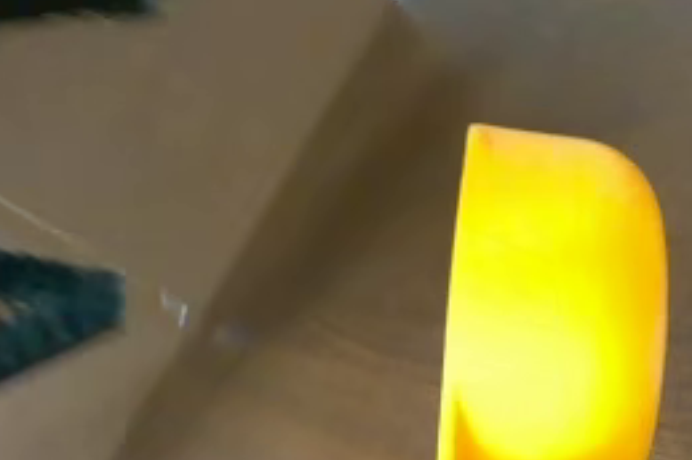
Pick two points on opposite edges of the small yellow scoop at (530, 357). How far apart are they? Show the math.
Real size ≈ 2.5 cm
Edge pixels: (444, 351), (660, 367)
Size in pixels = √((660 - 444)² + (367 - 351)²) = 217 px
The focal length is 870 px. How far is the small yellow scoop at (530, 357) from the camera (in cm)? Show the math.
Distance from the camera = focal length × real size / size in pixels = 870 × 2.5 / 217 = 10.0 cm
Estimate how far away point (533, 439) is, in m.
0.10
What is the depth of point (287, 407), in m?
0.58
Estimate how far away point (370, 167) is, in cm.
71.7
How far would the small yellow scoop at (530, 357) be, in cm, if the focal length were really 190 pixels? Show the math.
Distance from the camera = focal length × real size / size in pixels = 190 × 2.5 / 217 = 2.2 cm
